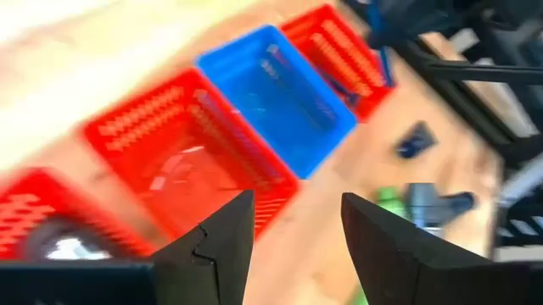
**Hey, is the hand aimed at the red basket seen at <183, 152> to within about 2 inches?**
nope

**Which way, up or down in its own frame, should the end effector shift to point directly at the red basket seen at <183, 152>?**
down

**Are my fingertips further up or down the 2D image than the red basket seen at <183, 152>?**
down

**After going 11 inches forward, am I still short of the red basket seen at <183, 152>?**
nope

